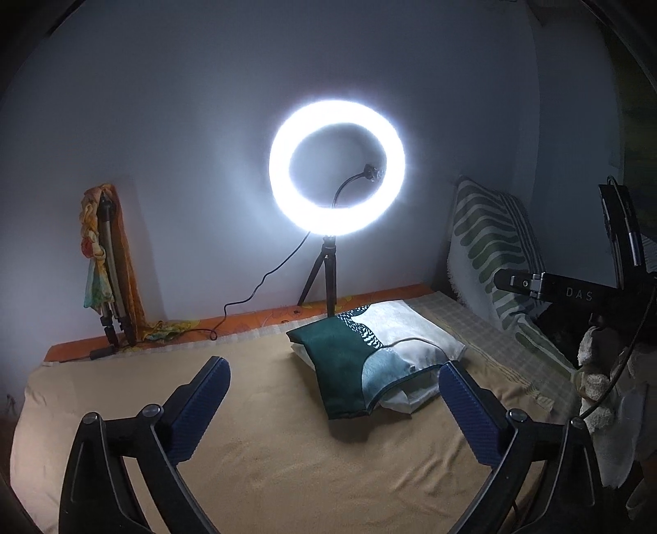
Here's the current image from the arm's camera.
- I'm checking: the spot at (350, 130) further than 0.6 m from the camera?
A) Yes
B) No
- B
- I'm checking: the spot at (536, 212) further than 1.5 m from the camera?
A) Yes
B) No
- B
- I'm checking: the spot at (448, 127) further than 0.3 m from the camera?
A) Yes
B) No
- A
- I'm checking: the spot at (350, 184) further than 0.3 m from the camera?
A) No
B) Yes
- B
